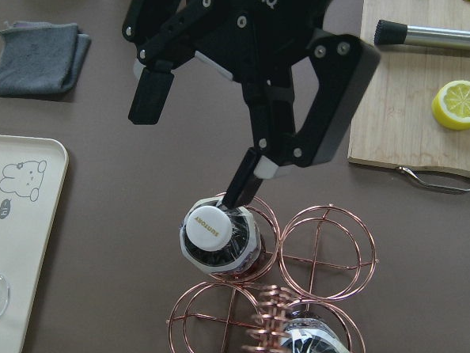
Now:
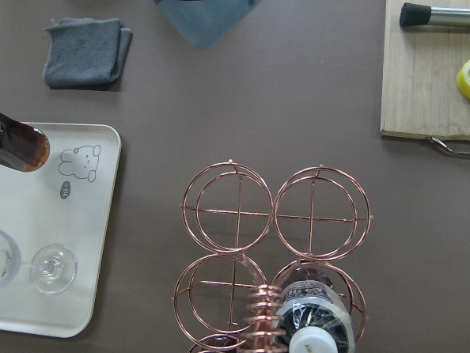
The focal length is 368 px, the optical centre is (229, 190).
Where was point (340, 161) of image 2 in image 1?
[304, 188]
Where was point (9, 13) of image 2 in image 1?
out of view
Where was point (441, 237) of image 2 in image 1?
[408, 277]
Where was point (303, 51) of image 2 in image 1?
hidden
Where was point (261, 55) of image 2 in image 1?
hidden
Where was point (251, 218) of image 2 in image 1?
hidden
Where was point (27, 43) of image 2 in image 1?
out of view
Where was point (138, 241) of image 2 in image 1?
[78, 268]
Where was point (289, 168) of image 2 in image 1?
hidden
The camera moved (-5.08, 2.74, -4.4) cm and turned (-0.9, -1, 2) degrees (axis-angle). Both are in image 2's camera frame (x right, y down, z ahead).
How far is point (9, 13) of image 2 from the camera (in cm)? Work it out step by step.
Same point in image 1: out of view, so can't triangulate
Depth ≈ 65.3 cm
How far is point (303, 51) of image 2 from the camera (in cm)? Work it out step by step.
Same point in image 1: hidden, so can't triangulate
Depth ≈ 55.8 cm
